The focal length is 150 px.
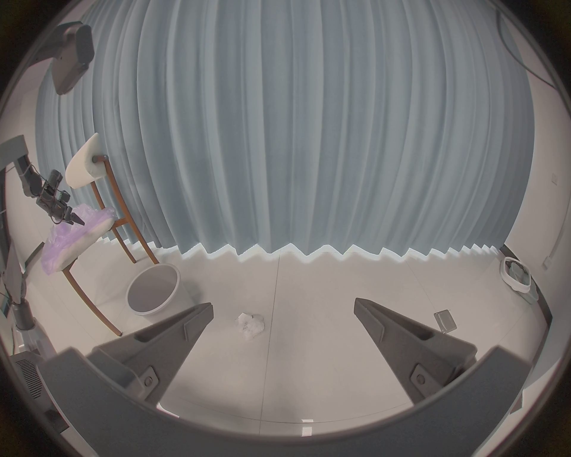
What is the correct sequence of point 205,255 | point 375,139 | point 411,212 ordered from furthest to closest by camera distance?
point 205,255
point 411,212
point 375,139

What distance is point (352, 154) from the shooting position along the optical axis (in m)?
0.557

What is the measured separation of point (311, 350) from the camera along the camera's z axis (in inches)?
17.60

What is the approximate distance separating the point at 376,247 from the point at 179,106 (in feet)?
3.909

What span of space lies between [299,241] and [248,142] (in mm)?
542

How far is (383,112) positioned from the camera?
0.433 metres

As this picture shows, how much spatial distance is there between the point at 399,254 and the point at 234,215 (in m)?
0.953

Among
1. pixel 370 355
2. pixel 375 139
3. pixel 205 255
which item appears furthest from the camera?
pixel 205 255

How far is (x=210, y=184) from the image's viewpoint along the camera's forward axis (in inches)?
28.02

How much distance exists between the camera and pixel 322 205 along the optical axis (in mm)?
691

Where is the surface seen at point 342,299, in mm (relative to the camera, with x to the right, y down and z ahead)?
(250, 304, 606)

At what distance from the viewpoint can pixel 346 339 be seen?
46.8 centimetres

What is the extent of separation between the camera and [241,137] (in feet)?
1.932

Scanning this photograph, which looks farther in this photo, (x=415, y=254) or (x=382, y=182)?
(x=415, y=254)

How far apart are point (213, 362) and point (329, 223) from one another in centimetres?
77.7

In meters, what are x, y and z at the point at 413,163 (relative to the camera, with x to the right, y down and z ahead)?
(0.568, -0.291, 0.517)

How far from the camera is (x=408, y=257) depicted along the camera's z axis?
0.749 meters

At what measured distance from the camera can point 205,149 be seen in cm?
62.6

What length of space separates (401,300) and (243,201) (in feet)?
2.895

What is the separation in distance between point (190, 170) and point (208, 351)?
760 millimetres

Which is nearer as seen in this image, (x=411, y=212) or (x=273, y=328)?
(x=273, y=328)

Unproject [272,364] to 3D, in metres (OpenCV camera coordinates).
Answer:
(-0.043, 0.456, 0.413)

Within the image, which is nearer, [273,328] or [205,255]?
[273,328]
